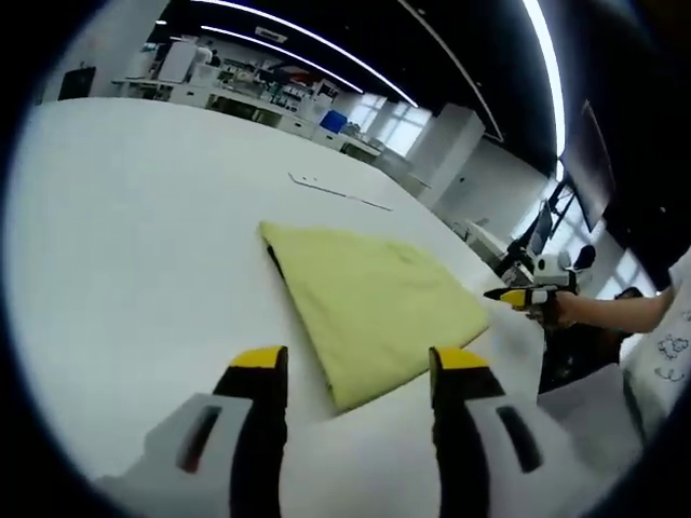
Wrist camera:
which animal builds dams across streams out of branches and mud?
a beaver
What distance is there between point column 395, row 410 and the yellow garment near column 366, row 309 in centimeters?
11.1
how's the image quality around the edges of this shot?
the edges are dark and distorted, like a fisheye lens, and the picture is a bit soft.
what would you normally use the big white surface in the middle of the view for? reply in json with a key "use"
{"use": "putting things on and working at"}
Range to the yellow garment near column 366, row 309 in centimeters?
23.4
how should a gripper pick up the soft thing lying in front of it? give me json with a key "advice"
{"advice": "pinch an edge or corner of the fabric and lift slowly so it doesn't slip or bunch up"}
